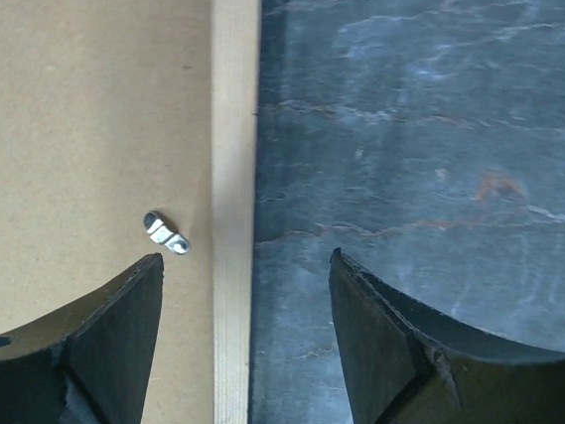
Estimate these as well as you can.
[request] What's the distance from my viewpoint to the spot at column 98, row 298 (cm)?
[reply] 9.7 cm.
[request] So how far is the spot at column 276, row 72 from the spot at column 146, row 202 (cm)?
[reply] 7.3 cm.
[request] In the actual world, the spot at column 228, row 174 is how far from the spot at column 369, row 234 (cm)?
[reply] 6.3 cm.
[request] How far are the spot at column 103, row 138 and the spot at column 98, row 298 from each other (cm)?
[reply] 8.8 cm.
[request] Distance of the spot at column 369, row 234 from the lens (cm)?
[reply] 17.8 cm.
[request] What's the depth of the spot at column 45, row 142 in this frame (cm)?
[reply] 16.5 cm.
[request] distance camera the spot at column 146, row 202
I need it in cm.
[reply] 17.3 cm.
